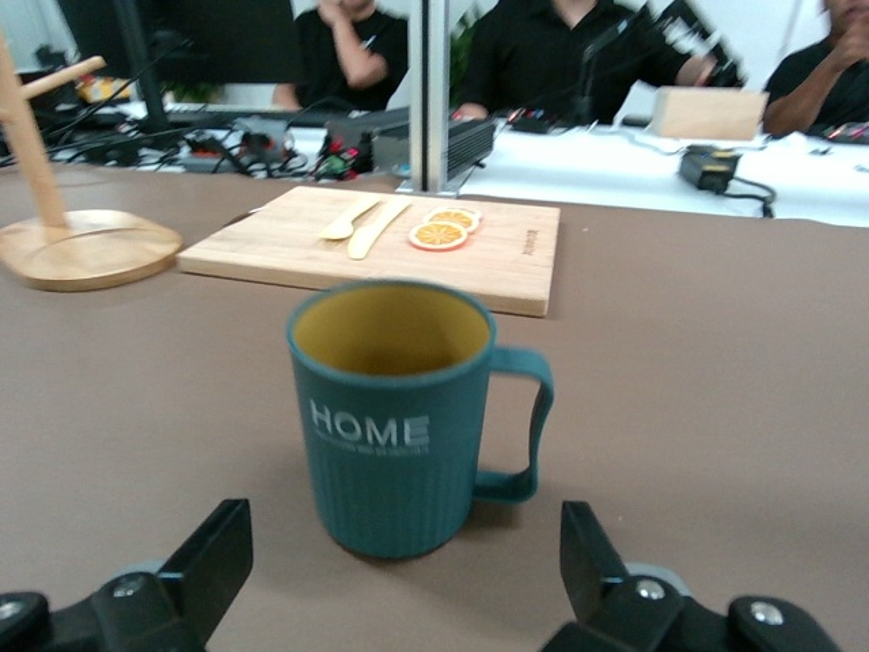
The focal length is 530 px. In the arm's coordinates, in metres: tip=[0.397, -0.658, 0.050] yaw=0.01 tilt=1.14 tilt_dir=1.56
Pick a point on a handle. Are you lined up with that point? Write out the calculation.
Handle: pixel (498, 488)
Spot straight below the gripper: (408, 639)
Offset right in the image ≈ 0.040 m
Offset up in the image ≈ 0.067 m
Image right, in the arm's axes = (cos(yaw), sin(yaw)) = (cos(0.01), sin(0.01)) = (1.000, 0.010)
Image up, in the arm's axes = (-sin(yaw), cos(yaw)) = (-0.010, 1.000)
Move = offset right × image right + offset up × image up = 0.040 × (1.000, 0.010) + 0.067 × (-0.010, 1.000) = (0.039, 0.067) m
Target = tip + move = (0.397, -0.658) + (0.039, 0.067) = (0.436, -0.591) m
Distance to move = √(0.039² + 0.067²) = 0.078 m
Lined up (within 0.02 m)? 0.078 ≥ 0.02, so no
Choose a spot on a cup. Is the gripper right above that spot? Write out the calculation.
Cup: pixel (397, 359)
Spot straight below the gripper: (408, 639)
Offset right in the image ≈ -0.008 m
Offset up in the image ≈ 0.087 m
Image right, in the arm's axes = (cos(yaw), sin(yaw)) = (cos(0.01), sin(0.01)) = (1.000, 0.010)
Image up, in the arm's axes = (-sin(yaw), cos(yaw)) = (-0.010, 1.000)
Move = offset right × image right + offset up × image up = -0.008 × (1.000, 0.010) + 0.087 × (-0.010, 1.000) = (-0.009, 0.087) m
Target = tip + move = (0.397, -0.658) + (-0.009, 0.087) = (0.388, -0.571) m
Distance to move = √((-0.009)² + 0.087²) = 0.087 m
Lined up (within 0.02 m)? 0.087 ≥ 0.02, so no
